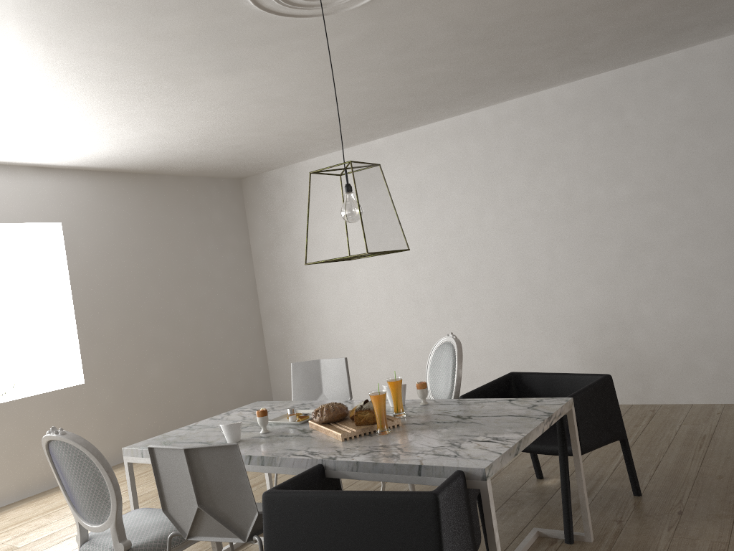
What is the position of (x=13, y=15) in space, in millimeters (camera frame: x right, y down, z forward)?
(-1358, -997, 2440)

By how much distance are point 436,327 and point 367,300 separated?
2.40 ft

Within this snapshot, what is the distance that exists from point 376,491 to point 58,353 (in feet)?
14.1

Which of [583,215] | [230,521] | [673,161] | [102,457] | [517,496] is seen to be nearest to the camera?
[230,521]

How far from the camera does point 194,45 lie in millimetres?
2978

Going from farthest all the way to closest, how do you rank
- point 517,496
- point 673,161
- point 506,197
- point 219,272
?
point 219,272 > point 506,197 > point 673,161 > point 517,496

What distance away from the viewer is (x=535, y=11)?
3178mm

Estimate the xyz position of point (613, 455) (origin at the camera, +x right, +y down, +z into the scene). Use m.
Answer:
(1.38, 1.00, 3.55)

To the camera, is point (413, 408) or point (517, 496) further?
point (517, 496)

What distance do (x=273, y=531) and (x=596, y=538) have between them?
1.43 metres

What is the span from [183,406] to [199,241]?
5.04ft

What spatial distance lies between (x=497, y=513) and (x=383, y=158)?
3.41m

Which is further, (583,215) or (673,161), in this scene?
(583,215)

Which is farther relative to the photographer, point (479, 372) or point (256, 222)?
point (256, 222)

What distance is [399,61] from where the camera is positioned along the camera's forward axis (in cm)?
362

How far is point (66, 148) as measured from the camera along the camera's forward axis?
4.42 metres

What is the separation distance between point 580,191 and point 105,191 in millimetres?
3795

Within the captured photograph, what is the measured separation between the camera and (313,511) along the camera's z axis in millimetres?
1831

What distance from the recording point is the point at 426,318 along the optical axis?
5.48m

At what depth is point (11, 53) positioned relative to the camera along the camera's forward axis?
277cm

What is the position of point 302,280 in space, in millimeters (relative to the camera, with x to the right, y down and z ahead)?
(-628, 46, 6226)

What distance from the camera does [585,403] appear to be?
2.72 metres

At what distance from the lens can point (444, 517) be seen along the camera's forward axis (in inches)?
66.7
